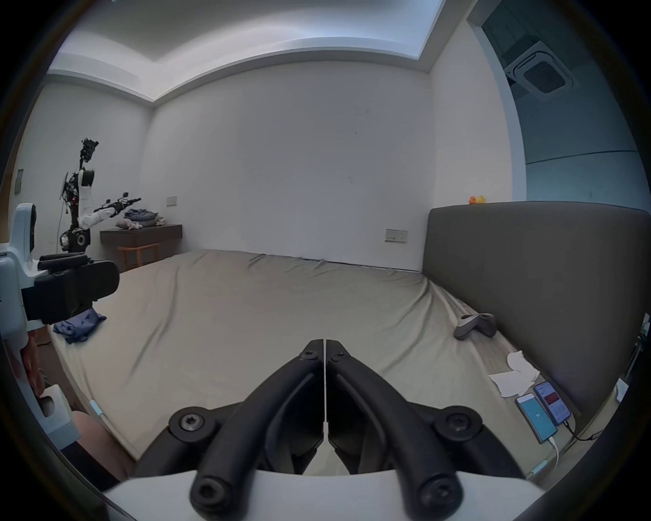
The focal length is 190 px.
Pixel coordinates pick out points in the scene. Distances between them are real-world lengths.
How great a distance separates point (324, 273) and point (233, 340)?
766 mm

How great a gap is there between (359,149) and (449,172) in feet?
2.224

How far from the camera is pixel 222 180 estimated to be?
4.707 feet

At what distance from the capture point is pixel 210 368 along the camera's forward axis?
352mm

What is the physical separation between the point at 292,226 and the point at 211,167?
0.971m

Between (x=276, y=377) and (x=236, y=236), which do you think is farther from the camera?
(x=236, y=236)

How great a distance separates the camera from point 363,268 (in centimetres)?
136.5

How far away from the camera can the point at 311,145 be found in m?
1.319

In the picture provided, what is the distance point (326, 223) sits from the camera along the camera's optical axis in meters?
1.439

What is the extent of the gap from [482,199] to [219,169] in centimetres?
191.5

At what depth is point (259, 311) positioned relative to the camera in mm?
655

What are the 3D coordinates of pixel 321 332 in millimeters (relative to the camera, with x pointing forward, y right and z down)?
(561, -13, 220)

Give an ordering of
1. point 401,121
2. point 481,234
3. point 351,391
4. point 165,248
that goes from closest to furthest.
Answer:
point 351,391 → point 481,234 → point 401,121 → point 165,248

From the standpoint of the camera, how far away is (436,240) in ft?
3.789

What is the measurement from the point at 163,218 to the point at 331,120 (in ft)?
6.324

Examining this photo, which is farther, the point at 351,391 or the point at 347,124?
the point at 347,124

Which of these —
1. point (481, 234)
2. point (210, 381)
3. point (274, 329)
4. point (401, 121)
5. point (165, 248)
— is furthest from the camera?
point (165, 248)

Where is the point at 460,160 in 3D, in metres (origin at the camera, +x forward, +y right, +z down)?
(0.896, 0.841, -0.625)

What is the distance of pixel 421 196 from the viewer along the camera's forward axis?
1320mm

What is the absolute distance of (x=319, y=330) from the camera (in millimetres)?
576

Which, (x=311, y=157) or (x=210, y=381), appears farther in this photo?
(x=311, y=157)

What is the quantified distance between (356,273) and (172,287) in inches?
41.74

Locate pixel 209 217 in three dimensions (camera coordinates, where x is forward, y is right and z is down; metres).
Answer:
(1.519, -1.056, -0.390)
